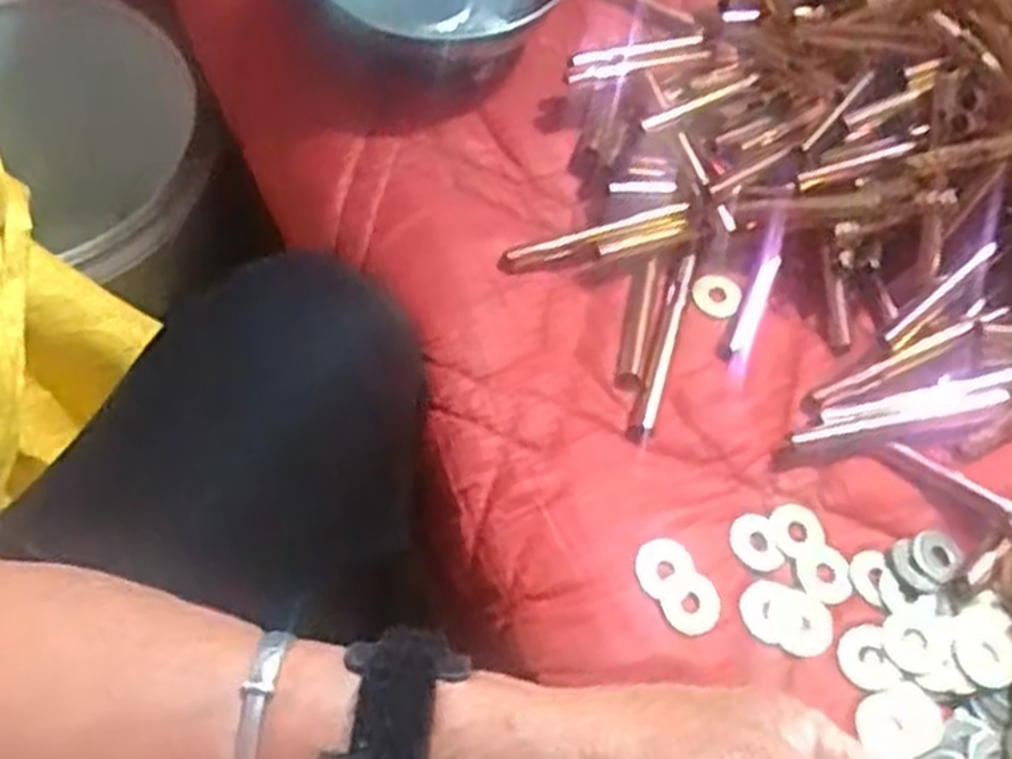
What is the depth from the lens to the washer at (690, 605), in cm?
37.1
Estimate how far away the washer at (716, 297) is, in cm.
44.8
